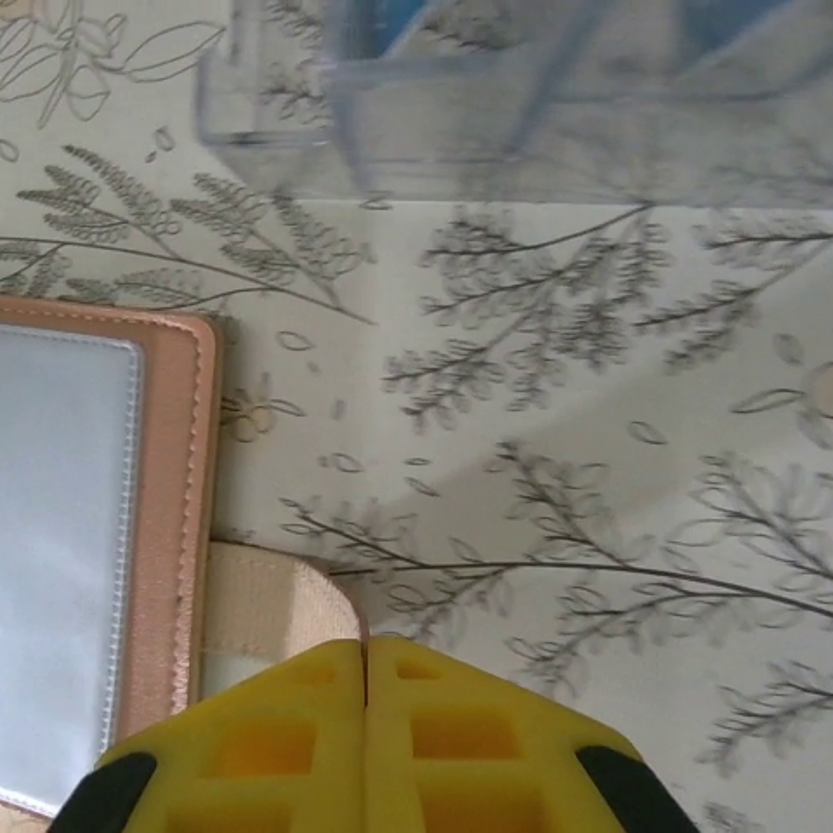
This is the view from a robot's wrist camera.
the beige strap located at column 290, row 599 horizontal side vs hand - left
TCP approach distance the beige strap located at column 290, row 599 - 29 mm
